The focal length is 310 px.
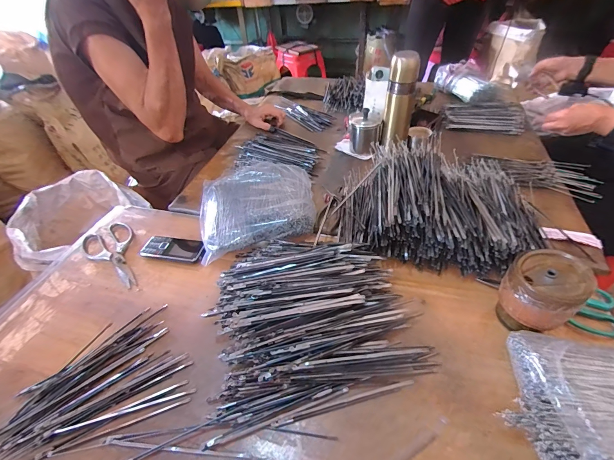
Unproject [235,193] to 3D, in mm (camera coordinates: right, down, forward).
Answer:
(-150, -76, 636)

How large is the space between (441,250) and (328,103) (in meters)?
0.711

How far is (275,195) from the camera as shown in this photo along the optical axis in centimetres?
61.4

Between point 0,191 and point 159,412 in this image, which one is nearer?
point 159,412

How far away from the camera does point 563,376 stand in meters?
0.336

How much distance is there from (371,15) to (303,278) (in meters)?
2.672

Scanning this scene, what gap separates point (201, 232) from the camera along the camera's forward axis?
596mm

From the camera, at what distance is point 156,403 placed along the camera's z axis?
0.415 m

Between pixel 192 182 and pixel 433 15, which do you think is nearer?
pixel 192 182

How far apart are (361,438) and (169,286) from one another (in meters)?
0.398

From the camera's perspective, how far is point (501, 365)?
416 millimetres

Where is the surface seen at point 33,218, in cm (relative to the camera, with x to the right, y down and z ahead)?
(-73.7, -3.2, 82.3)

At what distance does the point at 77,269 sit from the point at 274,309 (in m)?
0.457

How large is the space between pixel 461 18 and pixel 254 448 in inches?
75.91

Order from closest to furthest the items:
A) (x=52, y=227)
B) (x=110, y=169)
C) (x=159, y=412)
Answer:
(x=159, y=412)
(x=52, y=227)
(x=110, y=169)

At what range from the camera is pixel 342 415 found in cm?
38.9

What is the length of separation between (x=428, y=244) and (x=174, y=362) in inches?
17.16

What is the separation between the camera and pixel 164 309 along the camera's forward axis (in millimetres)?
519

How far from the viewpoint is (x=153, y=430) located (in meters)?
0.392

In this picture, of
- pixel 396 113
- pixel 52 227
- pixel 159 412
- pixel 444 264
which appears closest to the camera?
pixel 159 412

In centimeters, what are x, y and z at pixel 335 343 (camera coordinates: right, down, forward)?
(4.0, 15.7, 42.3)

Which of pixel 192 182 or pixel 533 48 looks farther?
pixel 533 48

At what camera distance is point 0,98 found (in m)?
1.610
